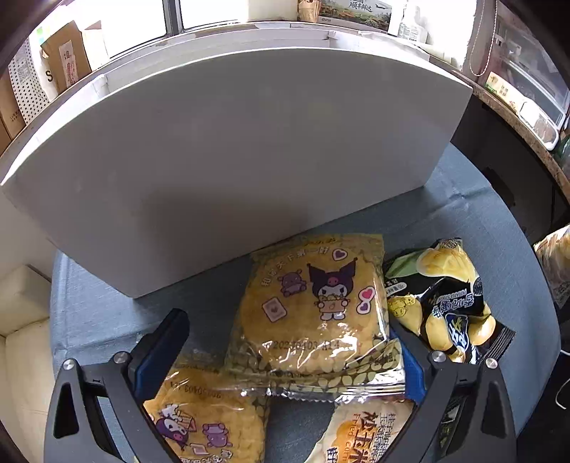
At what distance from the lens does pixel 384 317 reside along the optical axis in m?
0.09

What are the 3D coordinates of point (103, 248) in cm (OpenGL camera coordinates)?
(-8.5, -0.1, -7.9)

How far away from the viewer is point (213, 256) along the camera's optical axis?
0.13m

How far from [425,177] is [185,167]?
207 mm

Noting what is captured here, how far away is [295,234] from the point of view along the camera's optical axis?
15.2 centimetres

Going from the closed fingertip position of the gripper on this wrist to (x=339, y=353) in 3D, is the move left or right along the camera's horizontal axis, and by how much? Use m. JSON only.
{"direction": "right", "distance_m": 0.024}

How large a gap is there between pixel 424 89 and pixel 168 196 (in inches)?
5.55

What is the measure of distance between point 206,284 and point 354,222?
11.6 cm

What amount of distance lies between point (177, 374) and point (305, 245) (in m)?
0.10

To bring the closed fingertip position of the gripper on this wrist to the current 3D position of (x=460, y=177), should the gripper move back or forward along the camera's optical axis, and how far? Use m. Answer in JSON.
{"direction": "forward", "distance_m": 0.071}

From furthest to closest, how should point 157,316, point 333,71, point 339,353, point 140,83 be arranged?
point 157,316
point 339,353
point 333,71
point 140,83

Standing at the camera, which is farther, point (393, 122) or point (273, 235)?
point (273, 235)

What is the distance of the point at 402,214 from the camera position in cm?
16.7

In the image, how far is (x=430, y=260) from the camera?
112mm

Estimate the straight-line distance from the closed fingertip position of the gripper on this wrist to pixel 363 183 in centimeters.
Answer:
9.4

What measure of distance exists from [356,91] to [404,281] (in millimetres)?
99

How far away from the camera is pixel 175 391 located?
0.09m

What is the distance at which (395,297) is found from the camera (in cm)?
10.3

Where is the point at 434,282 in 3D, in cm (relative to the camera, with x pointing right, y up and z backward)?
(8.5, -2.0, -9.9)

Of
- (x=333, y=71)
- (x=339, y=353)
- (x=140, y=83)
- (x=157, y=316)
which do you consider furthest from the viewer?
(x=157, y=316)

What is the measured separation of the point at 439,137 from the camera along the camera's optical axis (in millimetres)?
122

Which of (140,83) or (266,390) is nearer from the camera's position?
(140,83)

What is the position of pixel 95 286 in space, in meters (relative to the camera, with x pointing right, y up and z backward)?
(-0.152, -0.032, -0.129)

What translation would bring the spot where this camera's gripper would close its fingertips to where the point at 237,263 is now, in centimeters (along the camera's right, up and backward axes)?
(-2.8, 2.4, -1.2)

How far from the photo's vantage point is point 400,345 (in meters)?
0.08

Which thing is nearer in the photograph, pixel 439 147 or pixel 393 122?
pixel 393 122

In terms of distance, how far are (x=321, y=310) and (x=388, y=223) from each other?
108 mm
